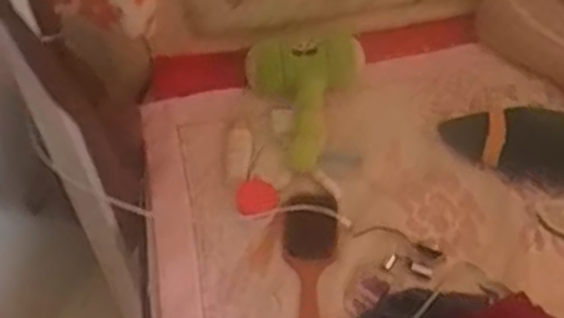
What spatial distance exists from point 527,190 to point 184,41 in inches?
23.77

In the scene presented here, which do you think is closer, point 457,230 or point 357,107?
point 457,230

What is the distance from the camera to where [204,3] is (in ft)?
3.91

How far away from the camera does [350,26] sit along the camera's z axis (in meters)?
1.24

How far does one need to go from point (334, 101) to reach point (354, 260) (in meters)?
0.28

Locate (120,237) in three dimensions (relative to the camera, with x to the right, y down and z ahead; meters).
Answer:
(-0.266, 0.129, 1.212)

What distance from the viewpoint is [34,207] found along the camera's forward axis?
50.24 inches

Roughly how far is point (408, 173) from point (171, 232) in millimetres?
375

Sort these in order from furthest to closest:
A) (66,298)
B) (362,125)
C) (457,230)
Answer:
(66,298) > (362,125) > (457,230)

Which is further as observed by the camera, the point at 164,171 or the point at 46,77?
the point at 164,171

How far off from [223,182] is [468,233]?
0.38 meters

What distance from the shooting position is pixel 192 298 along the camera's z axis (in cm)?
103.0

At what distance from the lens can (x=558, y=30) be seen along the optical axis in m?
1.24

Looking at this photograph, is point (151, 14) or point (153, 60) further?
point (153, 60)

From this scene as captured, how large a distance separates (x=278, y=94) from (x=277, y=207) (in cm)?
20.9

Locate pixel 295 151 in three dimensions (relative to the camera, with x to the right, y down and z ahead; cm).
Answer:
(2.1, -1.2, 114.5)

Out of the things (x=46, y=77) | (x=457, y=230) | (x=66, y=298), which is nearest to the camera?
(x=46, y=77)

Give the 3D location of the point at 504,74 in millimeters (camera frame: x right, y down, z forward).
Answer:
(381, -145, 1255)

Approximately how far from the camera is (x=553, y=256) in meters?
1.03

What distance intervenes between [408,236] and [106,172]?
45.4 centimetres

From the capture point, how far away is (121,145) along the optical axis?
3.539ft

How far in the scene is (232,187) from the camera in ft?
3.73

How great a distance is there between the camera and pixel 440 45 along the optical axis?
127.0 cm
